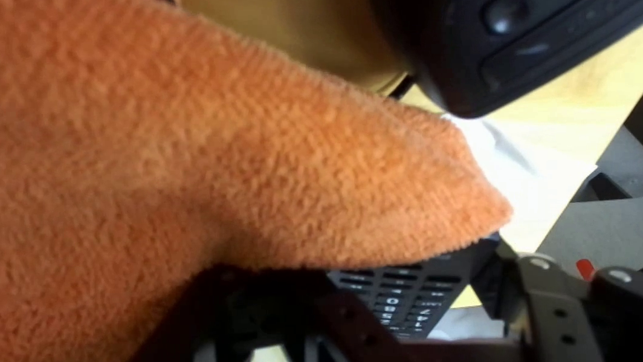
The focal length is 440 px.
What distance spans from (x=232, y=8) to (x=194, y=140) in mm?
63

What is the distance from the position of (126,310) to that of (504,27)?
4.53 inches

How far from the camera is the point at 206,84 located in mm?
88

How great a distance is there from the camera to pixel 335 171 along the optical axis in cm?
9.7

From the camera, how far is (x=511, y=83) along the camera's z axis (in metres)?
0.121

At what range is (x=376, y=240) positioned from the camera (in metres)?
0.108

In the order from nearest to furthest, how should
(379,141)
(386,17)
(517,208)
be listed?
1. (379,141)
2. (386,17)
3. (517,208)

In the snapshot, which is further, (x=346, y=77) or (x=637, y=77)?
(x=637, y=77)

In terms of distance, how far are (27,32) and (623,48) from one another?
19.5cm

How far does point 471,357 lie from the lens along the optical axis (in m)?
0.090

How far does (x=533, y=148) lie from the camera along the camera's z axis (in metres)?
0.207

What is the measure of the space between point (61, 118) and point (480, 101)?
0.339 ft

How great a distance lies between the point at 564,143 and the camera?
0.209 m

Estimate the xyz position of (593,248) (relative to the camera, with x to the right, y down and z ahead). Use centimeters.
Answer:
(73.5, 18.4, 122.3)

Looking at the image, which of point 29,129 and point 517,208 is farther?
point 517,208

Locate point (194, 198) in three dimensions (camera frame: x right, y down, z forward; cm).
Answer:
(-2.9, 0.4, 9.8)

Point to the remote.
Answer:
[405,295]

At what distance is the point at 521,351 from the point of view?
0.304ft
